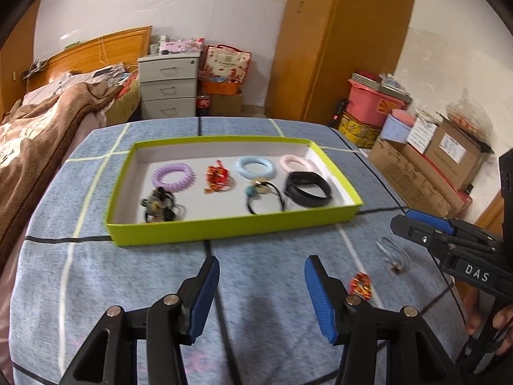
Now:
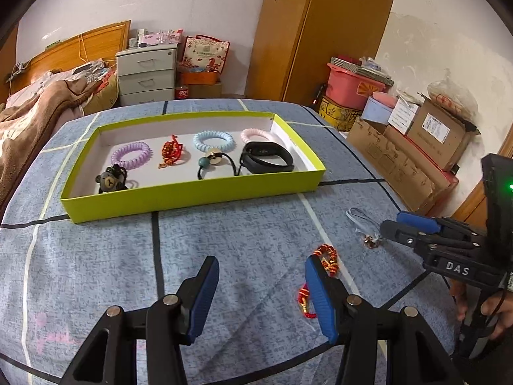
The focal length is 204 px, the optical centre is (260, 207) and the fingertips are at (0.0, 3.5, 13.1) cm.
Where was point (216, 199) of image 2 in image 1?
[265, 230]
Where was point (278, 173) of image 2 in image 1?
[322, 208]
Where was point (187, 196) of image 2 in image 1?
[240, 227]
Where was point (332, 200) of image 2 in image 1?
[365, 230]
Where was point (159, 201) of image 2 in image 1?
[213, 232]
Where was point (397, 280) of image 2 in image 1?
[417, 302]
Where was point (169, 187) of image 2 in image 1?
[225, 220]
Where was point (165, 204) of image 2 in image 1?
[218, 234]
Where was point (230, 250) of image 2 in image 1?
[282, 279]
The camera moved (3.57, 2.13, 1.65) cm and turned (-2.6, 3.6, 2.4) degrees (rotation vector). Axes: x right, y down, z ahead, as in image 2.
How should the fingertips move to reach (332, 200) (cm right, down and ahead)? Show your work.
Same point in image 1: (365, 230)
Lens distortion: too large to triangulate
Depth: about 23.0 cm
Right of the camera: about 8.4 cm
Down from the camera: about -0.8 cm
Offset = (right, down, depth) - fingertips = (8.4, -0.8, 23.0) - (0.0, 3.5, 13.1) = (8.4, -4.3, 9.9) cm
Between the fingers? no
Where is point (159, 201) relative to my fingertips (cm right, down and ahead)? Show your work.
Same point in image 1: (213, 232)
Lens distortion: too large to triangulate
Depth: about 16.2 cm
Right of the camera: about -8.9 cm
Down from the camera: about -0.6 cm
Offset = (right, down, depth) - fingertips = (-8.9, -0.6, 16.2) - (0.0, 3.5, 13.1) = (-8.9, -4.1, 3.1) cm
Between the fingers? no
